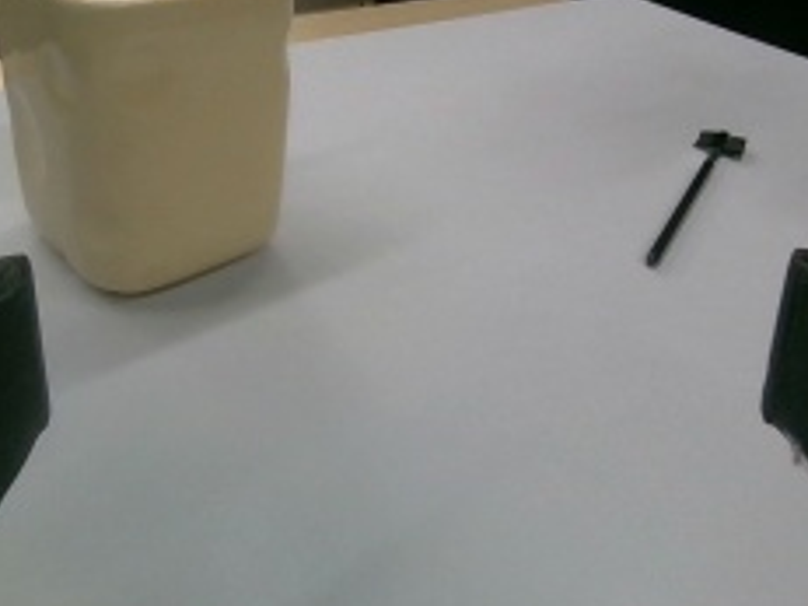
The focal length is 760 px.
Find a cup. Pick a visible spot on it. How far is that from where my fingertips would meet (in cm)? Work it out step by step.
Where the fingertips would meet: pixel (395, 280), depth ≈ 11.4 cm
Cup: pixel (145, 99), depth ≈ 23.1 cm
Ahead = object depth - fingertip depth = 23.1 - 11.4 = 11.7 cm
Right of the fingertips ≈ -6.6 cm
Down from the fingertips ≈ -4.7 cm
Total distance = √(ahead² + right² + down²) = √(11.7² + (-6.6)² + (-4.7)²) = 14.2 cm
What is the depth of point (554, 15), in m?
0.61
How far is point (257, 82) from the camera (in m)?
0.26
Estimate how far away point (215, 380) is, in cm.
24.8
